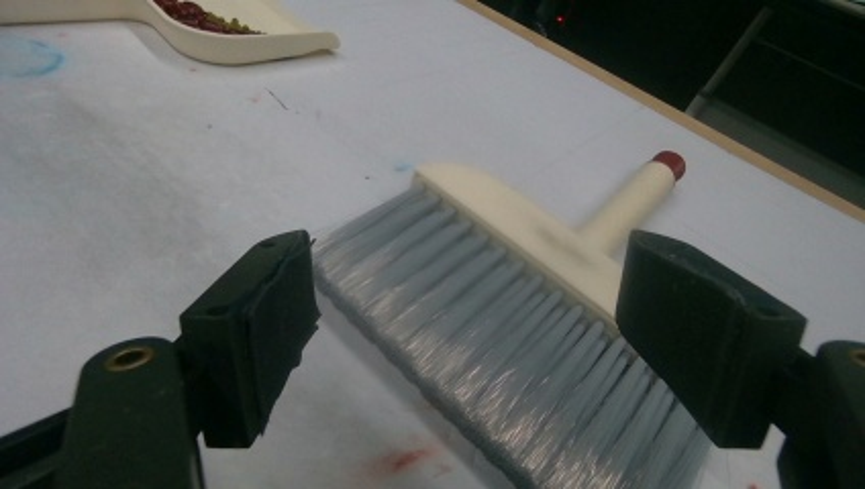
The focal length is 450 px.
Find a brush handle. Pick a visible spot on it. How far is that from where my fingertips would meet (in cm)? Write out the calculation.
Where the fingertips would meet: at (466, 270), depth ≈ 11.2 cm
Brush handle: at (643, 192), depth ≈ 24.8 cm
Ahead = object depth − fingertip depth = 24.8 − 11.2 = 13.6 cm
Right of the fingertips ≈ 11.0 cm
Down from the fingertips ≈ -3.6 cm
Total distance = √(ahead² + right² + down²) = √(13.6² + 11.0² + (-3.6)²) = 17.9 cm
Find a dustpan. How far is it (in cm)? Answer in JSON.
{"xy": [290, 39], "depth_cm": 28.4}
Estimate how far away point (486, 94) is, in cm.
33.3
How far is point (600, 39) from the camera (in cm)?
174.1
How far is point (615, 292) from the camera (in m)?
0.178
